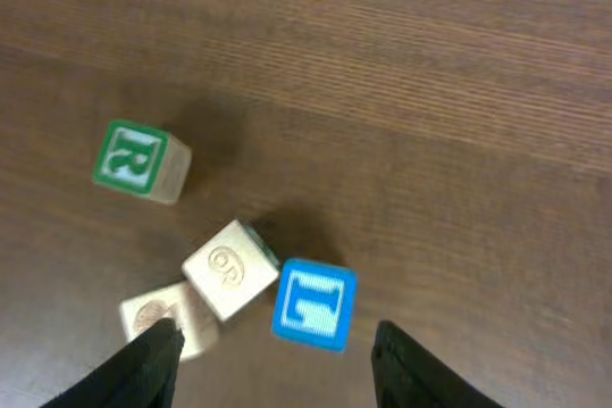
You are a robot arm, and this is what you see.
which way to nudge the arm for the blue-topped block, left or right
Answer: Right
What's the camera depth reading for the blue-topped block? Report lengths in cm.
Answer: 14.7 cm
